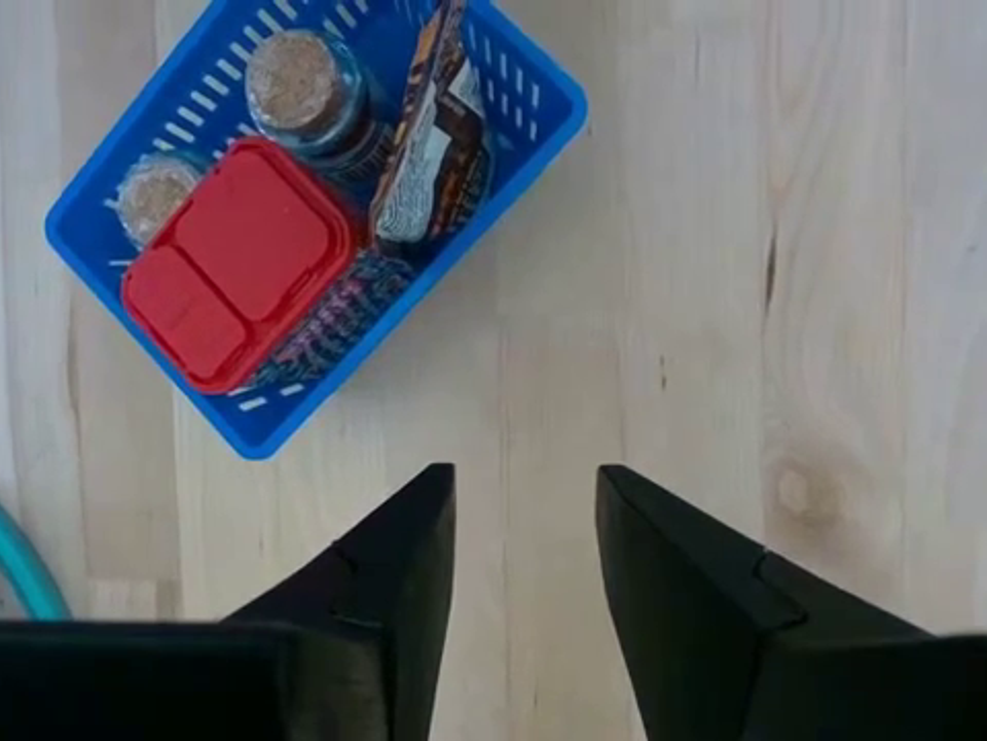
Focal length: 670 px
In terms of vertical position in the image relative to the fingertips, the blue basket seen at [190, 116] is further up.
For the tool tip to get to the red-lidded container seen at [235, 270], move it 7 centimeters left, 2 centimeters up and 8 centimeters forward.
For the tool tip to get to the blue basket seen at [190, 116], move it 10 centimeters left, 6 centimeters up and 15 centimeters forward.
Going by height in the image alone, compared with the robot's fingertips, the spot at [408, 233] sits higher.
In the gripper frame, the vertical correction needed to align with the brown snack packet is 5 centimeters up.
